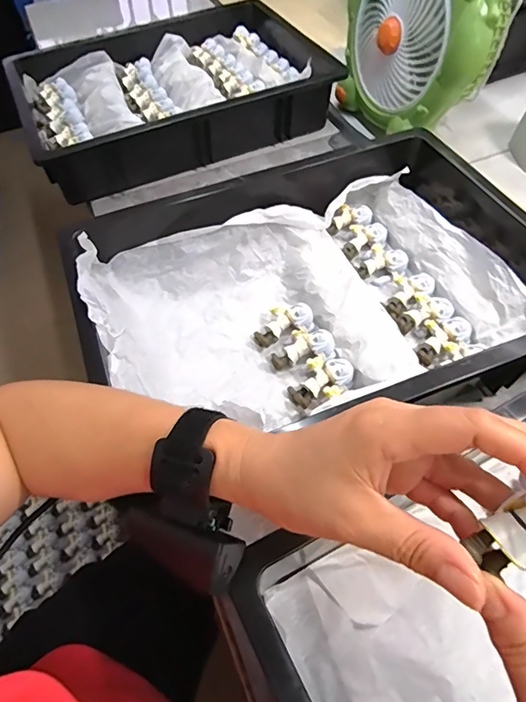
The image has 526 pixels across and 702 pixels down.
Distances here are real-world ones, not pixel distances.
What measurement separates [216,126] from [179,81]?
159mm

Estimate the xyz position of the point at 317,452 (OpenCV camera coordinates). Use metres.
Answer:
(0.023, 0.045, 0.210)

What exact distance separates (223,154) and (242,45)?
0.770 ft

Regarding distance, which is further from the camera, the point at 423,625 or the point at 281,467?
the point at 423,625

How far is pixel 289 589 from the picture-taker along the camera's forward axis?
351 millimetres

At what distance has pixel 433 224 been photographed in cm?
49.9

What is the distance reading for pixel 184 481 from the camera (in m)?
0.237

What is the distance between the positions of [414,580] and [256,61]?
2.278 ft

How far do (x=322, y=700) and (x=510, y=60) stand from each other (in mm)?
840

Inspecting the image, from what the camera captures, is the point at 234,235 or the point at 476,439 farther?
the point at 234,235

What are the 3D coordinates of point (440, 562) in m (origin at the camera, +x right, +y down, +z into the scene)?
(0.068, 0.082, 0.190)

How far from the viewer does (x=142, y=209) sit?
1.512 ft

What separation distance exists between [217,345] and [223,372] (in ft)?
0.094

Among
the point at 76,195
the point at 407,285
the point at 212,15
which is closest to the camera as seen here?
the point at 407,285

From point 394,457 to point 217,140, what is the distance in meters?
0.527

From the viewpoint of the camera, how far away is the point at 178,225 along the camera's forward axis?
0.496 metres

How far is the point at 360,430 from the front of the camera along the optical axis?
0.203 m

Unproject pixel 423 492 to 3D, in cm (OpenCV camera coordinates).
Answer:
(7.8, 6.9, 23.6)

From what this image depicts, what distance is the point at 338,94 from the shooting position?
0.688 metres

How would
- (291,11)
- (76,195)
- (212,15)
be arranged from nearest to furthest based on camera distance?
1. (76,195)
2. (212,15)
3. (291,11)

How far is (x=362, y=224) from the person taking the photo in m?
0.535

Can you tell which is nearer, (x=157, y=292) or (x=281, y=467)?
(x=281, y=467)

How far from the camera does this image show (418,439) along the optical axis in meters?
0.195
